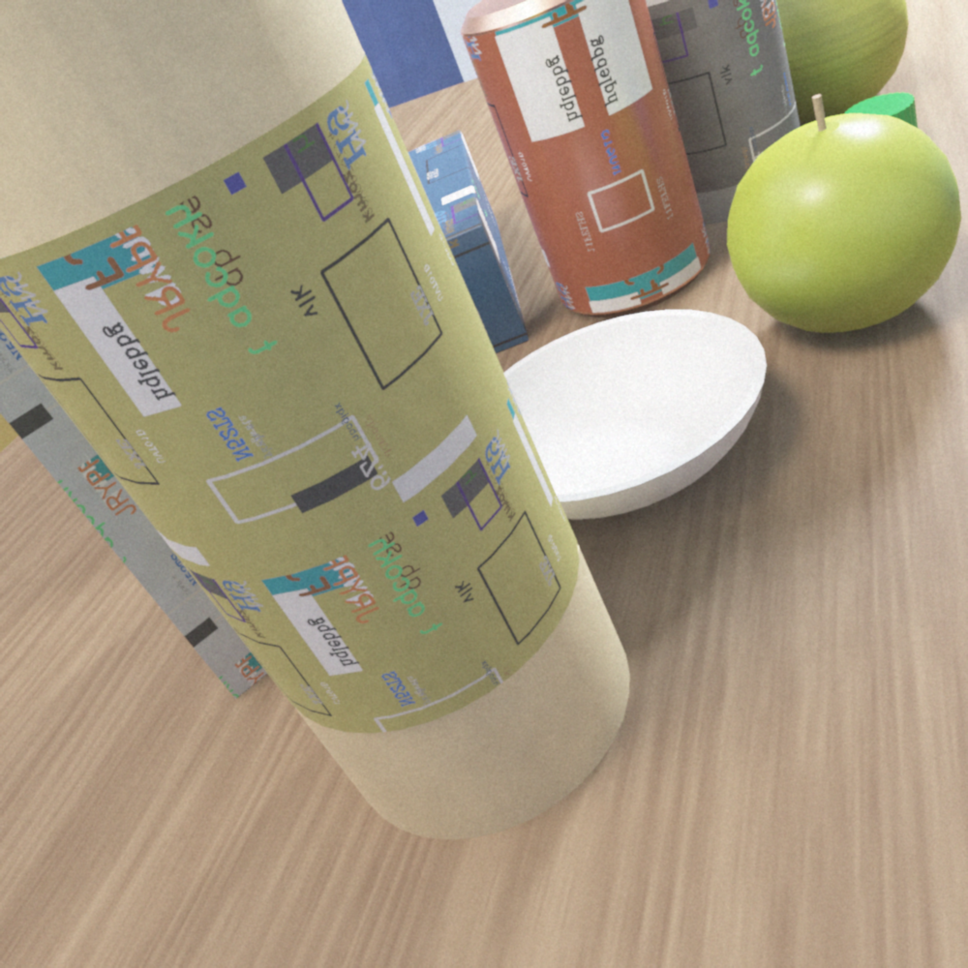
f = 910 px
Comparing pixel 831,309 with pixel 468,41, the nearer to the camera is pixel 831,309.
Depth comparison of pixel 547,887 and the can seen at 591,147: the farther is the can seen at 591,147.
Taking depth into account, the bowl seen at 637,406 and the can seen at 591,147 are 9.7 cm apart.
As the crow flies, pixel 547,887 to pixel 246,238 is 14.1 cm.
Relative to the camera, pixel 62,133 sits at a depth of 11.6 cm.
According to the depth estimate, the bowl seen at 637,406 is 30.9 cm from the camera.
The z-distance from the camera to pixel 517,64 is 31.6 cm.
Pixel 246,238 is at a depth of 12.9 cm.
